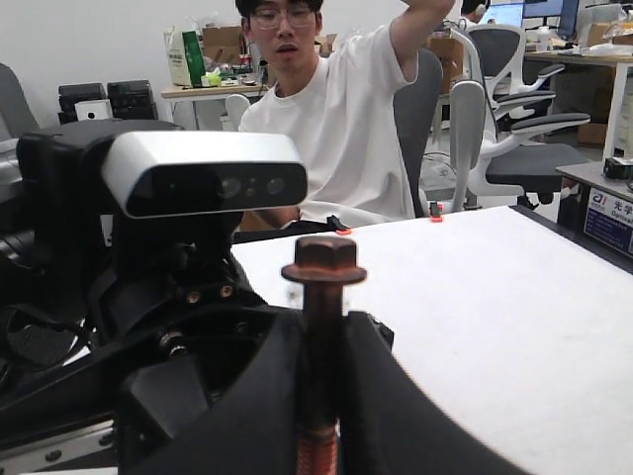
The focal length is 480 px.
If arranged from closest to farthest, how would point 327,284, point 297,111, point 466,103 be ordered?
point 327,284, point 297,111, point 466,103

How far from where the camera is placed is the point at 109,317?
0.167 meters

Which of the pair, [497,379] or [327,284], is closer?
[327,284]

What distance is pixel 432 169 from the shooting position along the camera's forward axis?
7.423 feet

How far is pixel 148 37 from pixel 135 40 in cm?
10.7

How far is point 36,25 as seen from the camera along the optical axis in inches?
139.95

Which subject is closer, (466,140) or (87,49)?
(466,140)

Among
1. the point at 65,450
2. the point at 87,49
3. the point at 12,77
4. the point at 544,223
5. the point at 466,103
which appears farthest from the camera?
the point at 87,49

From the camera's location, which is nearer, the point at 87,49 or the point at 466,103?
the point at 466,103

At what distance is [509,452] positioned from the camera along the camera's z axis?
1.051 ft

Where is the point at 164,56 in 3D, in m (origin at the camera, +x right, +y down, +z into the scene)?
(-1.246, -1.252, 3.789)

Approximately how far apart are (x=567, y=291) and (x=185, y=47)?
8.825ft

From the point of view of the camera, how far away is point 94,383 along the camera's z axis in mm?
143

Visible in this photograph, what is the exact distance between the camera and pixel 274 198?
169 millimetres

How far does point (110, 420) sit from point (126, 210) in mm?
62

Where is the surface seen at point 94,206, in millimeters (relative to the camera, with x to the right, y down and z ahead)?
(-88, -4, 185)

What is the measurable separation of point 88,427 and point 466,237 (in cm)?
55.9

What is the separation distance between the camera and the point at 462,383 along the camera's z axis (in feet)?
1.259

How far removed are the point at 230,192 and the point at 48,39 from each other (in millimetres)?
4207

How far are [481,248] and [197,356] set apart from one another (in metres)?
0.520

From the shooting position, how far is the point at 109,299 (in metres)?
0.173

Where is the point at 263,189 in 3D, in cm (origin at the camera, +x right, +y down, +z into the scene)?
(-2.1, -0.9, 16.5)

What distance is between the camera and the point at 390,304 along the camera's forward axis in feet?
1.627
